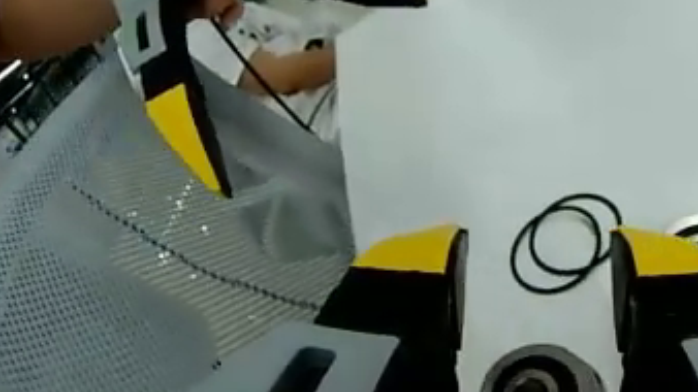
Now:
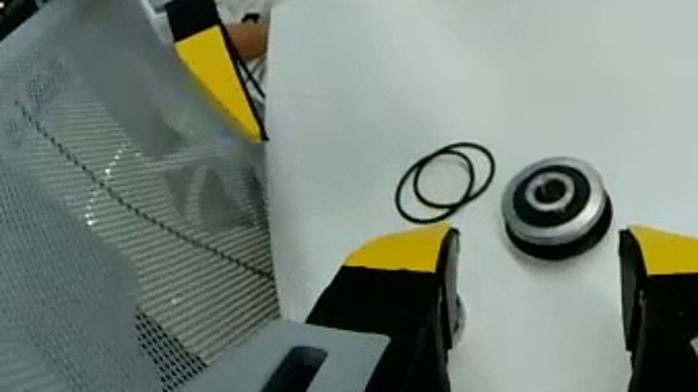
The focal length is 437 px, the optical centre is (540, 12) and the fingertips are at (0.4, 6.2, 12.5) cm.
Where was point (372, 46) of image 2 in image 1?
[437, 68]
